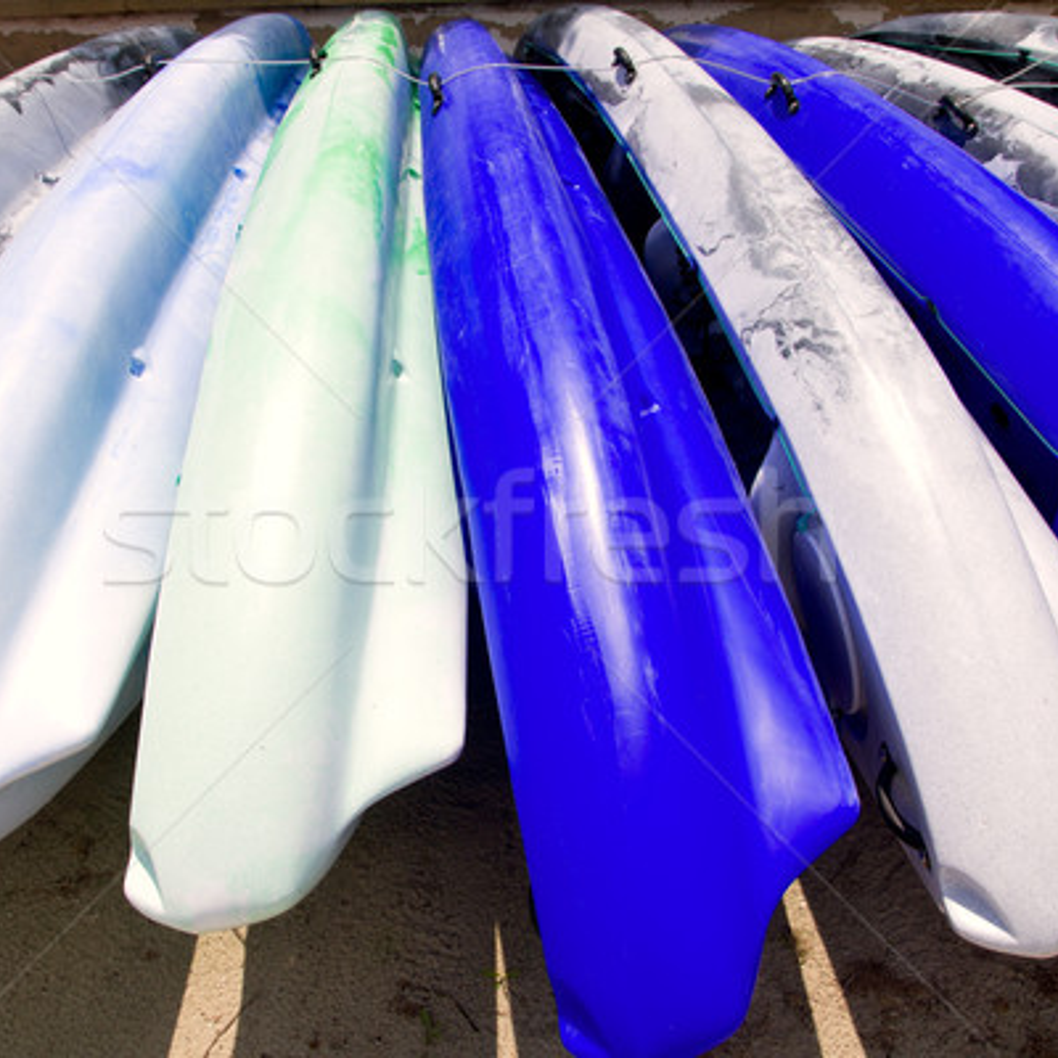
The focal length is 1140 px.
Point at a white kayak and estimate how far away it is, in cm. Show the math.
Location: (310, 522)
Endpoints: (255, 919), (374, 14)
Size in pixels = √((374 - 255)² + (919 - 14)²) = 913 px
Real size ≈ 218.2 cm
Distance from the camera = focal length · real size / size in pixels = 1140 · 218.2 / 913 = 272.5 cm
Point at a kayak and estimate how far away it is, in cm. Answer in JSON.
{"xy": [22, 501], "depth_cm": 278.6}
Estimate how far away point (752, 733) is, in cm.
250.5
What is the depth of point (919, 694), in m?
2.495
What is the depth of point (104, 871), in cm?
322.7
